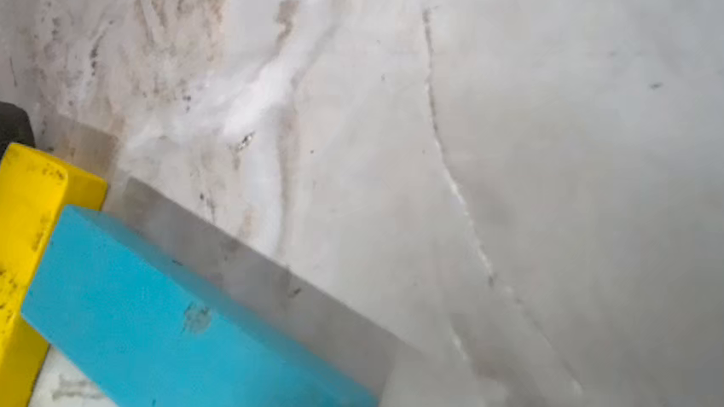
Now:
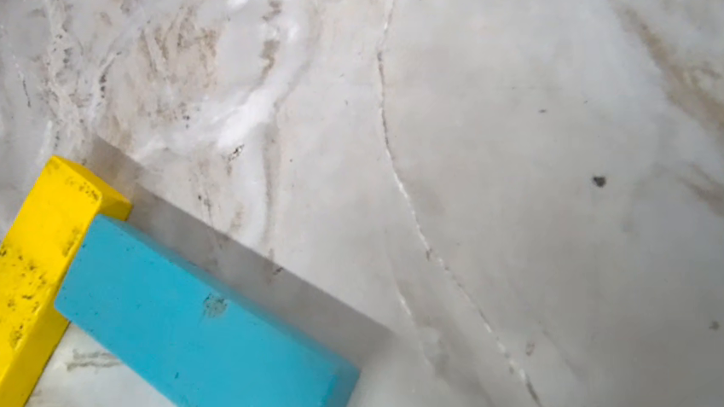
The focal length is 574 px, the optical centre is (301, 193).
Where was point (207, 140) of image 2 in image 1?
[211, 126]
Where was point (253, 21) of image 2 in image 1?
out of view
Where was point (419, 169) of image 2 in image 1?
[478, 165]
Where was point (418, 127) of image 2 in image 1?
[477, 109]
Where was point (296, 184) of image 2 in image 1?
[318, 182]
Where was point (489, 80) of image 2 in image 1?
[576, 44]
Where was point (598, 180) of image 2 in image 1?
out of view
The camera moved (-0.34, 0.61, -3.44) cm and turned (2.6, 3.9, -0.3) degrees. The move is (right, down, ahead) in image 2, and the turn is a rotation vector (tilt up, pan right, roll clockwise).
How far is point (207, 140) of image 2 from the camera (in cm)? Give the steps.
Match in image 1: (211, 126)
Lens distortion: small
With the camera's turn undone = (211, 126) rotated by (-2.6, -3.9, 0.3) degrees = (171, 151)
Parallax in x = 171 - 207 = -36 px
Pixels from centre = 171 - 301 = -130 px
Depth = (focal length * move right - pixels from centre * move ahead) / parallax = (574 * (-0.34) - (-130) * (-3.44)) / (-36) = (-195.16 - 447.2) / (-36) = -642.36 / (-36) = 17.8 cm
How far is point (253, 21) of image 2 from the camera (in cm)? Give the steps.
Match in image 1: out of view, so can't triangulate
Depth by eye: about 18.4 cm
